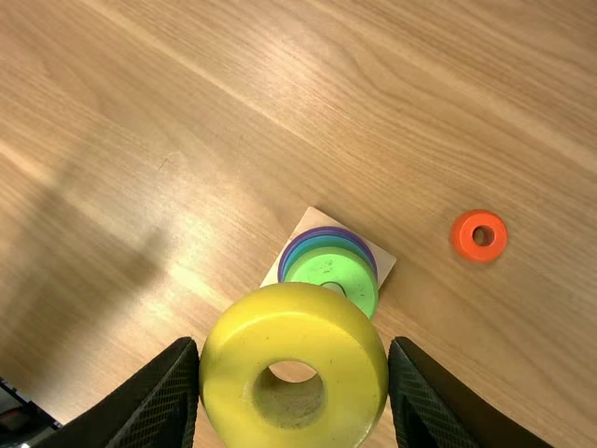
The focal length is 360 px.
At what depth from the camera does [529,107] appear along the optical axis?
30.6 centimetres

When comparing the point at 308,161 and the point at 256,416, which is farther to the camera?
the point at 308,161

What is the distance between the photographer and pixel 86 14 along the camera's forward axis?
341mm

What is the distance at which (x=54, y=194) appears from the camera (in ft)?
1.112

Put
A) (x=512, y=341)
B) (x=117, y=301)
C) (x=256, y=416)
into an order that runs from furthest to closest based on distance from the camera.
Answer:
(x=117, y=301), (x=512, y=341), (x=256, y=416)

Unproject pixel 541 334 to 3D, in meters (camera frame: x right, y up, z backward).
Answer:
(0.210, -0.092, -0.301)

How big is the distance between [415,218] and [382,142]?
0.072 m

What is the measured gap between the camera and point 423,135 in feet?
1.026

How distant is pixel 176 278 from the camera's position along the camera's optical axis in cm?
32.8

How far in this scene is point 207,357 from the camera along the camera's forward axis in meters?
0.090

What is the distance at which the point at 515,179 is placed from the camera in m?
0.306

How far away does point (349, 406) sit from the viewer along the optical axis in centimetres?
8.7

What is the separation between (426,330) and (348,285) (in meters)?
0.153

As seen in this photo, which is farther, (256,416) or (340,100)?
(340,100)

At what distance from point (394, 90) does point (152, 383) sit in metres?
0.310

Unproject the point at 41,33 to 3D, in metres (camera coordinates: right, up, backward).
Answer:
(-0.241, 0.185, -0.344)

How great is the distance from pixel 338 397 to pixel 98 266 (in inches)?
12.29
